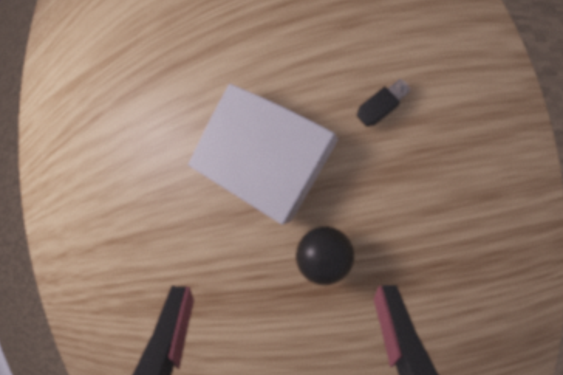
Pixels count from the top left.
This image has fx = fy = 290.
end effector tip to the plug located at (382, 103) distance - 0.155 m.
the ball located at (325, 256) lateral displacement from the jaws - Right: 0.028 m.
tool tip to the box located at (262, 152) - 0.117 m.
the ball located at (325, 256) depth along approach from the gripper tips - 0.052 m.
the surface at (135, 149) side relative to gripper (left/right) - Left.
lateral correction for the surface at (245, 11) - Left: 0.034 m.
